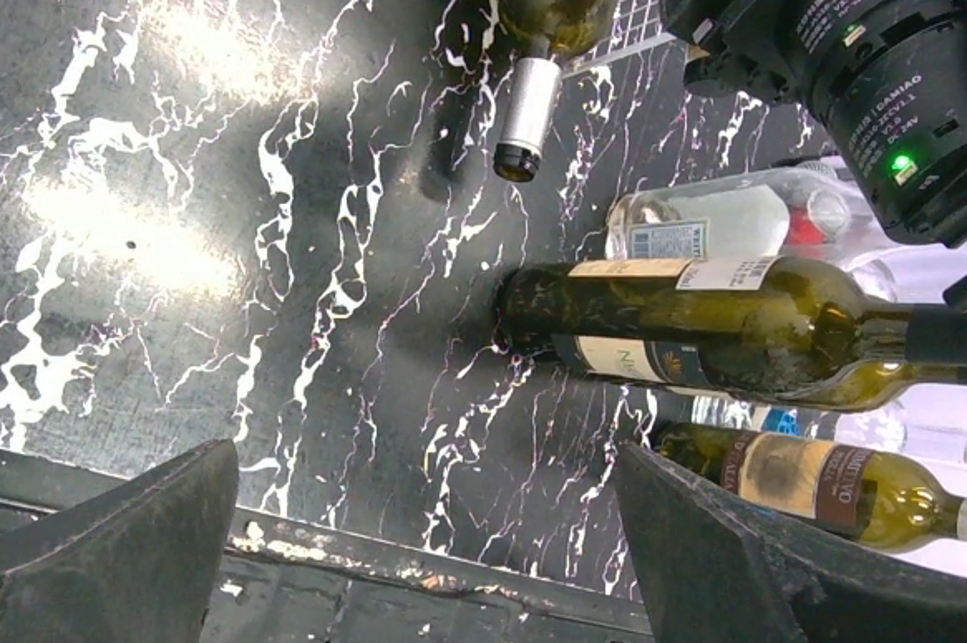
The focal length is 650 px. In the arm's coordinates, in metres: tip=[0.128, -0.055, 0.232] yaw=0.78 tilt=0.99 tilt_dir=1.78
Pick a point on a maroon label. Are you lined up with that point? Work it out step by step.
Maroon label: at (838, 491)
Spot straight below the gripper: (147, 384)
Offset right in the picture: about 0.419 m
Offset up in the picture: about -0.090 m
Picture right, in the arm's axes = (cos(yaw), sin(yaw)) = (cos(0.78), sin(0.78)) = (0.711, 0.703)
Picture up, in the arm's axes = (-sin(yaw), cos(yaw)) = (-0.703, 0.711)
Move = offset right * picture right + offset up * picture up = 0.419 * (0.711, 0.703) + (-0.090) * (-0.703, 0.711) = (0.361, 0.231) m
Goal = tip + move = (0.128, -0.055) + (0.361, 0.231) = (0.489, 0.176) m
Length of the move = sqrt(0.361^2 + 0.231^2) = 0.429 m
Lined up (within 0.02 m)? 0.429 >= 0.02, so no
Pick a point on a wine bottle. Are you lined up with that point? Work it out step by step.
Wine bottle: at (558, 15)
Spot straight below the gripper: (147, 384)
Offset right in the picture: about 0.227 m
Offset up in the picture: about 0.216 m
Picture right, in the arm's axes = (cos(yaw), sin(yaw)) = (cos(0.78), sin(0.78)) = (0.711, 0.703)
Picture up, in the arm's axes = (-sin(yaw), cos(yaw)) = (-0.703, 0.711)
Move = offset right * picture right + offset up * picture up = 0.227 * (0.711, 0.703) + 0.216 * (-0.703, 0.711) = (0.010, 0.313) m
Goal = tip + move = (0.128, -0.055) + (0.010, 0.313) = (0.138, 0.258) m
Length of the move = sqrt(0.010^2 + 0.313^2) = 0.313 m
Lined up (within 0.02 m)? 0.313 >= 0.02, so no
